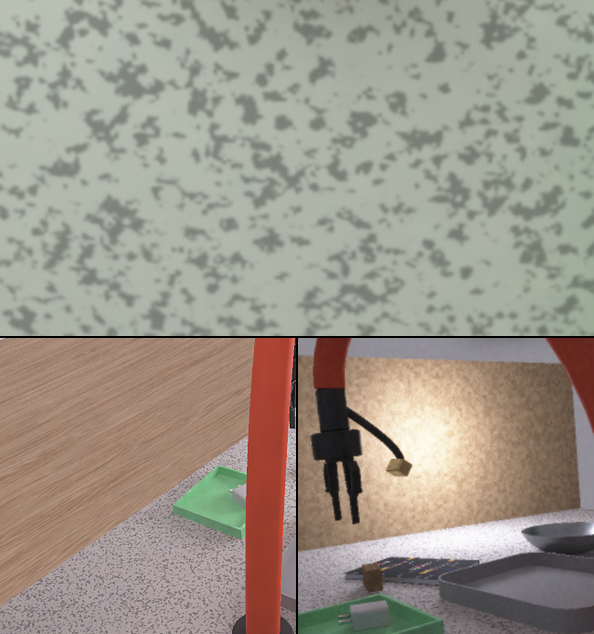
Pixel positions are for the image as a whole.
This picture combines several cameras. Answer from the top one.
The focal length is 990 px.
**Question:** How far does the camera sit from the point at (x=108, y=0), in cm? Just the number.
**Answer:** 21.9

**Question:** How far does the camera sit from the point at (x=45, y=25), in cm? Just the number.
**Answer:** 22.4

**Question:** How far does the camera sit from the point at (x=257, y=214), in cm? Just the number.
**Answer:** 25.4

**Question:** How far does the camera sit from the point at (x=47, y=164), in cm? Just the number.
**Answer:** 24.9

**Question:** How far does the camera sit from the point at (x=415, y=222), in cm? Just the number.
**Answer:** 25.2

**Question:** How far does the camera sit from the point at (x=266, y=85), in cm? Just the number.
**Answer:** 23.0

